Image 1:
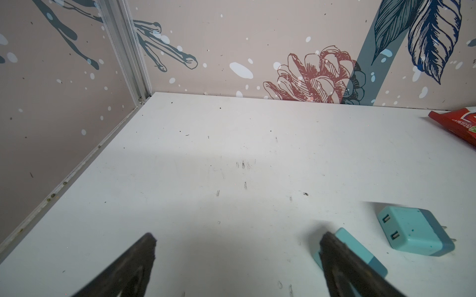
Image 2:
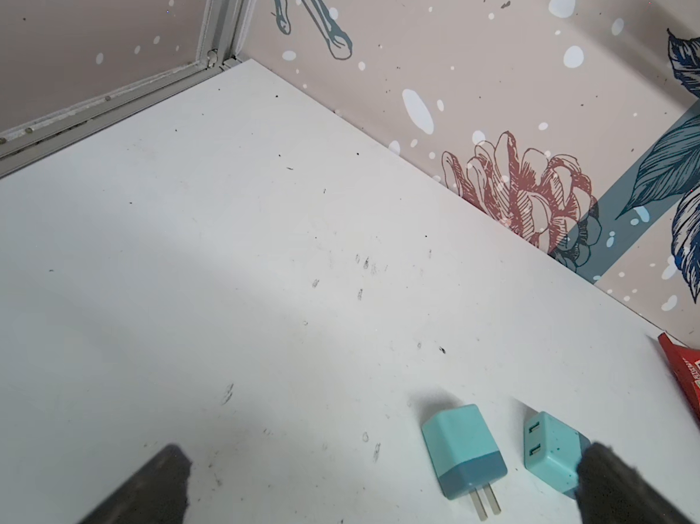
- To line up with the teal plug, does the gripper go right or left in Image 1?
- right
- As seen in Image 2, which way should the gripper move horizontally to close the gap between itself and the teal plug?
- right
